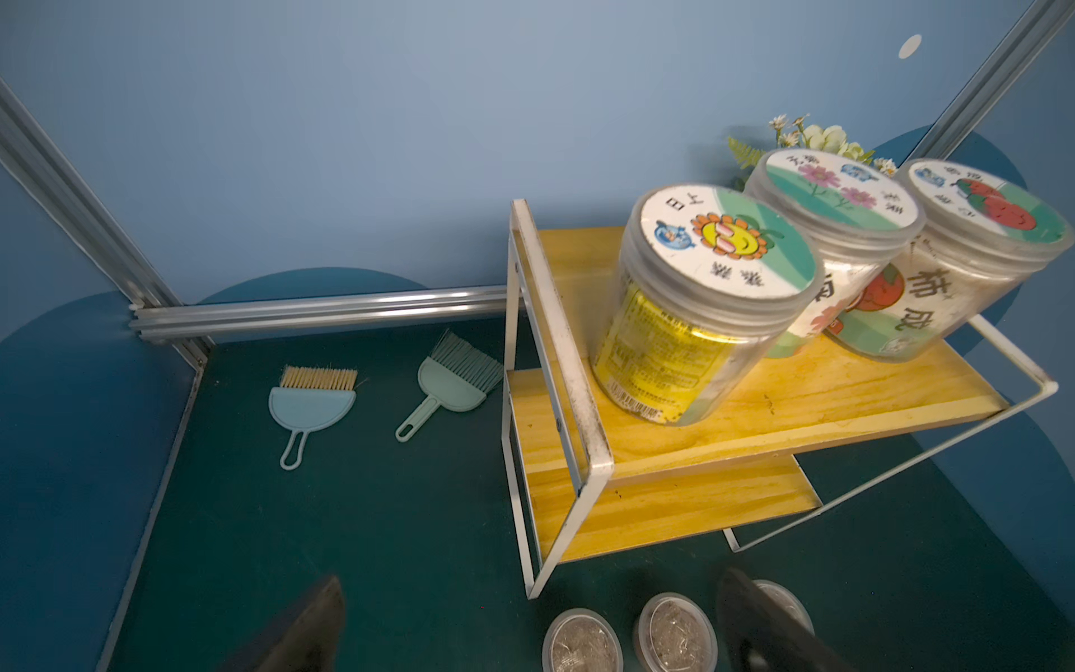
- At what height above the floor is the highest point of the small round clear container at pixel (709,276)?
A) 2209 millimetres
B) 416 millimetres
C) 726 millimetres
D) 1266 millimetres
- B)
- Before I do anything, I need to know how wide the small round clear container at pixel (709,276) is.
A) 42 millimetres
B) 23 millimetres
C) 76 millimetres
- C)
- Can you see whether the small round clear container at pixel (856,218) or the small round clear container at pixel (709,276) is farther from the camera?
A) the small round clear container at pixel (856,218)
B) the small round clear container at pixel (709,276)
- A)
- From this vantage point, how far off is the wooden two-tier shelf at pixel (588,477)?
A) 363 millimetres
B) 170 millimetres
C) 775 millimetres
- B)
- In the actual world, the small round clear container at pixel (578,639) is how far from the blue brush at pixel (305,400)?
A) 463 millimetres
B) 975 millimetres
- A)
